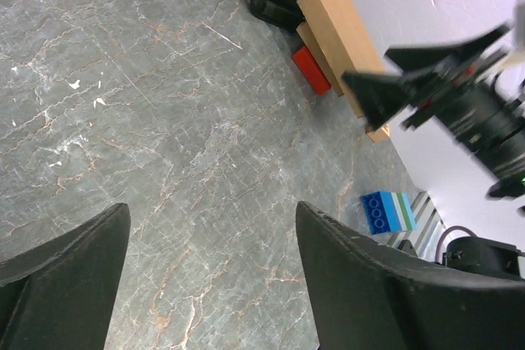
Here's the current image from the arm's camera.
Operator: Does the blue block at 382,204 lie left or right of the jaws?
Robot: Right.
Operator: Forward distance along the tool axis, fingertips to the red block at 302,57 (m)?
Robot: Approx. 0.392 m.
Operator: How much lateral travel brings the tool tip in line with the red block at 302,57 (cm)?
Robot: Right: 14.6 cm.
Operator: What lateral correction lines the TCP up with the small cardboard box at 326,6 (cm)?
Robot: Right: 16.6 cm.
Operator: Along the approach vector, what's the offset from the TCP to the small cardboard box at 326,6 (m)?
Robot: Approx. 0.399 m.
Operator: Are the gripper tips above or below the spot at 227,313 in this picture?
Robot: Above.
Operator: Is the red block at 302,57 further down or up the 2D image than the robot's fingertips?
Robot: Up.
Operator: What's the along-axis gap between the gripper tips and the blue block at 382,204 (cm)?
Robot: Approx. 19.7 cm.
